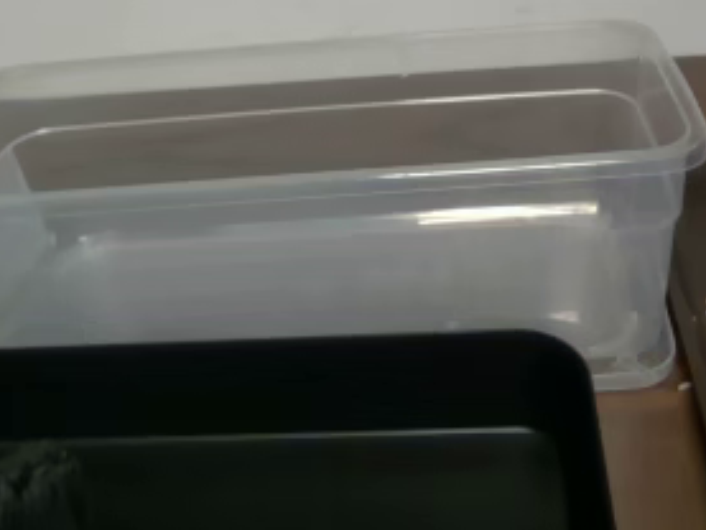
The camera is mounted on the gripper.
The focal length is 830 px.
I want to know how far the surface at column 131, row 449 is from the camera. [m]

It's about 0.337 m away.

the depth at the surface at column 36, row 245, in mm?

Close to 320 mm.

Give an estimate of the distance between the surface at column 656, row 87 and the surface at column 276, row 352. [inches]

Close to 7.1 in.

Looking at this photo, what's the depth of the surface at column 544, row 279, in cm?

I'd estimate 30.6 cm.

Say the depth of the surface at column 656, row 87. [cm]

31.7 cm or so.

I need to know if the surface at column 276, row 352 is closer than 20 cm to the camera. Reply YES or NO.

NO

